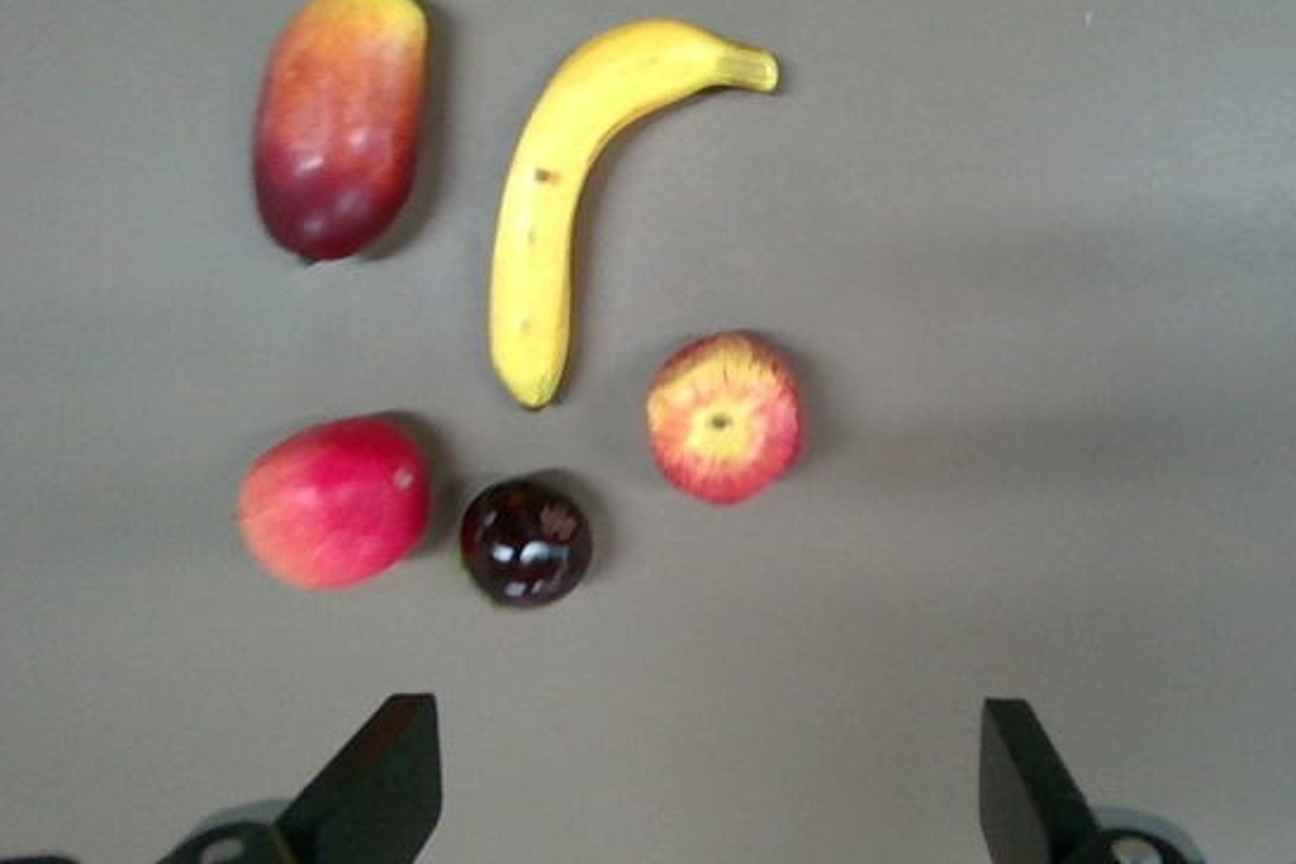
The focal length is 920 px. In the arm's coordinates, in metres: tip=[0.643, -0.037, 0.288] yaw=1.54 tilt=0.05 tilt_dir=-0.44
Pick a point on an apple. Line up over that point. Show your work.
Apple: at (725, 407)
Where the gripper would land: (754, 474)
Gap right in the picture ≈ -0.011 m
Gap up in the picture ≈ 0.029 m
Picture right, in the arm's axes = (cos(yaw), sin(yaw)) = (cos(1.54), sin(1.54)) = (0.031, 1.000)
Picture up, in the arm's axes = (-sin(yaw), cos(yaw)) = (-1.000, 0.031)
Move = gap right × picture right + gap up × picture up = -0.011 × (0.031, 1.000) + 0.029 × (-1.000, 0.031) = (-0.029, -0.010) m
Goal = tip + move = (0.643, -0.037) + (-0.029, -0.010) = (0.614, -0.047) m
Distance to move = √((-0.029)² + (-0.010)²) = 0.031 m
Lined up already (within 0.02 m)? 0.031 ≥ 0.02, so no
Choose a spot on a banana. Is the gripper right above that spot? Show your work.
Banana: at (642, 67)
Where the gripper would land: (754, 474)
Gap right in the picture ≈ -0.045 m
Gap up in the picture ≈ 0.172 m
Picture right, in the arm's axes = (cos(yaw), sin(yaw)) = (cos(1.54), sin(1.54)) = (0.031, 1.000)
Picture up, in the arm's axes = (-sin(yaw), cos(yaw)) = (-1.000, 0.031)
Move = gap right × picture right + gap up × picture up = -0.045 × (0.031, 1.000) + 0.172 × (-1.000, 0.031) = (-0.173, -0.040) m
Goal = tip + move = (0.643, -0.037) + (-0.173, -0.040) = (0.470, -0.077) m
Distance to move = √((-0.173)² + (-0.040)²) = 0.178 m
Lined up (within 0.02 m)? 0.178 ≥ 0.02, so no
